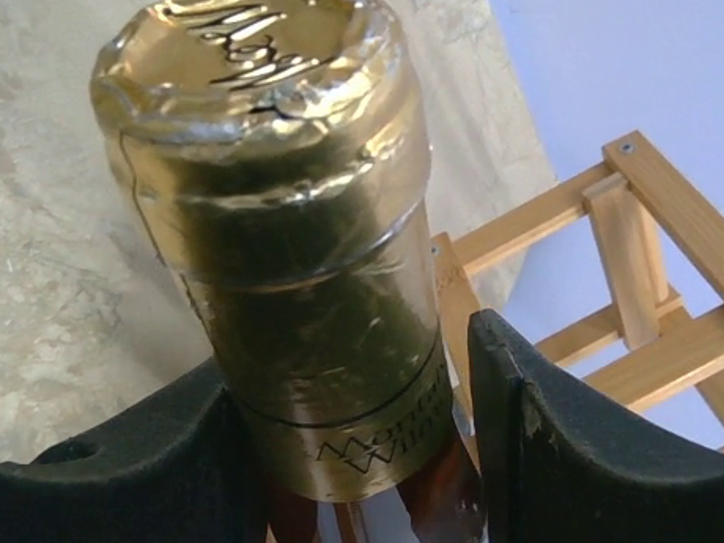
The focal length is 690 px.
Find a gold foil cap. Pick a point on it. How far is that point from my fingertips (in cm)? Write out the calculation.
Where the fingertips would meet: at (378, 322), depth ≈ 15.0 cm
Gold foil cap: at (263, 161), depth ≈ 7.2 cm
Forward = object depth - fingertip depth = 7.2 - 15.0 = -7.8 cm
Right of the fingertips ≈ -1.1 cm
Down from the fingertips ≈ -2.5 cm
Straight-line distance = sqrt(forward^2 + right^2 + down^2) = sqrt((-7.8)^2 + (-1.1)^2 + (-2.5)^2) = 8.3 cm
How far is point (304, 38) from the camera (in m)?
0.077
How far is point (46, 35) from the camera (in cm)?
25.4
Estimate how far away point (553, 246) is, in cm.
65.4
